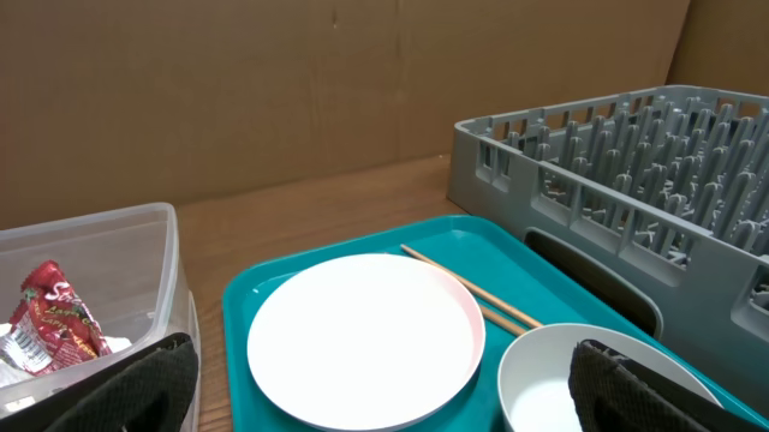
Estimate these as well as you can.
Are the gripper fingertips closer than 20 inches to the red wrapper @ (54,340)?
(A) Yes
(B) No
A

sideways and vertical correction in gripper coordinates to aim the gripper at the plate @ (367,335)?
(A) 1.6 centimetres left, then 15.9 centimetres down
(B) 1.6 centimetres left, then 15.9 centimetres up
A

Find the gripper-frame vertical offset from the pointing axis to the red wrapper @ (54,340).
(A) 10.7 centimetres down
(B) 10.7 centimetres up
A

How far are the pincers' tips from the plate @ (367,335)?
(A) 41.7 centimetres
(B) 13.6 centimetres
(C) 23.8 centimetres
C

